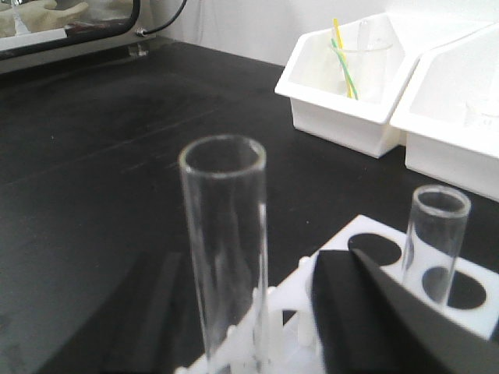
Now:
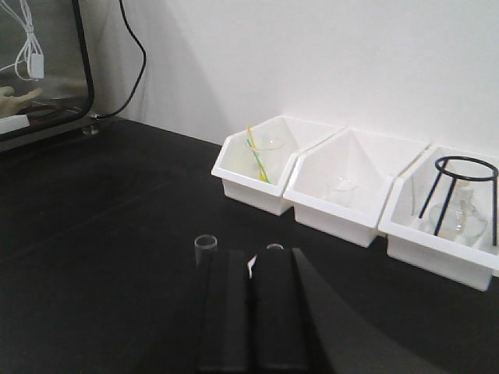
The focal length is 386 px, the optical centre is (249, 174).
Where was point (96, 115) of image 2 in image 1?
[142, 30]
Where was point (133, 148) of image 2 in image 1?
[185, 72]
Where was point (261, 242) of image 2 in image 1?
[347, 195]
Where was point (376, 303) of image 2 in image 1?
out of view
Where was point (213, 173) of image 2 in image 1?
[277, 90]
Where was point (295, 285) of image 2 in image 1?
on the gripper
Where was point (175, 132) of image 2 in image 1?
[236, 54]
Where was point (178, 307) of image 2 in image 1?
on the gripper
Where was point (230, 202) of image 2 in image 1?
[301, 137]
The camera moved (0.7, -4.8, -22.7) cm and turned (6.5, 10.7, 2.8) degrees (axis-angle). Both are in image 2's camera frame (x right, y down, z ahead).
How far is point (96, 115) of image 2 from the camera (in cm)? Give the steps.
In image 1: (142, 30)
Lens distortion: small
Without the rotation = (142, 30) rotated by (-6.5, -10.7, -2.8) degrees = (58, 77)
Shift in x = 58 − 96 = -38 px
Pixels from centre = 58 − 249 = -191 px
Depth = (focal length × move right − pixels from centre × move ahead) / shift = (386 × 0.7 − (-191) × (-22.7)) / (-38) = (270.2 − 4335.7) / (-38) = -4065.5 / (-38) = 107.0 cm
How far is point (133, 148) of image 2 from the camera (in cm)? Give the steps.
In image 1: (185, 72)
Lens distortion: small
Without the rotation = (185, 72) rotated by (-6.5, -10.7, -2.8) degrees = (106, 119)
Shift in y = 119 − 148 = -29 px
Pixels from centre = 119 − 174 = -55 px
Depth = (focal length × move down − pixels from centre × move ahead) / shift = (386 × (-4.8) − (-55) × (-22.7)) / (-29) = (-1852.8 − 1248.5) / (-29) = -3101.3 / (-29) = 106.9 cm
